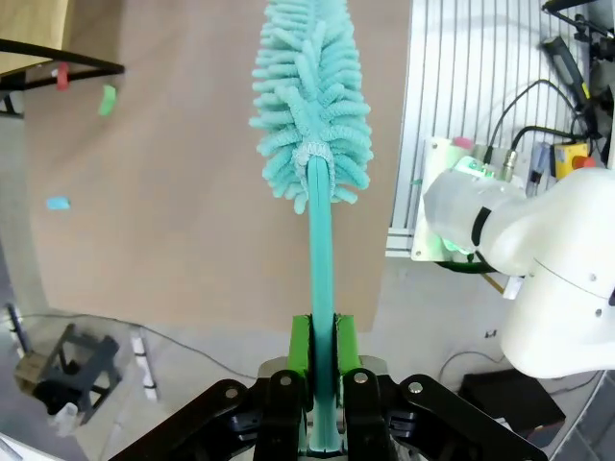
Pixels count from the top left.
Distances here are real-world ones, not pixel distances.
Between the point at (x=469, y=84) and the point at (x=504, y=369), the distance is 71.2in.
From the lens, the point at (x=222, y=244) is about 19.6in away.
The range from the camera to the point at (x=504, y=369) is 69.2in.
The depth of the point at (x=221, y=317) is 21.1in.
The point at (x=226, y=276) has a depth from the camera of 20.2in.
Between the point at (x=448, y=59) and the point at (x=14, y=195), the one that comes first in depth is the point at (x=448, y=59).
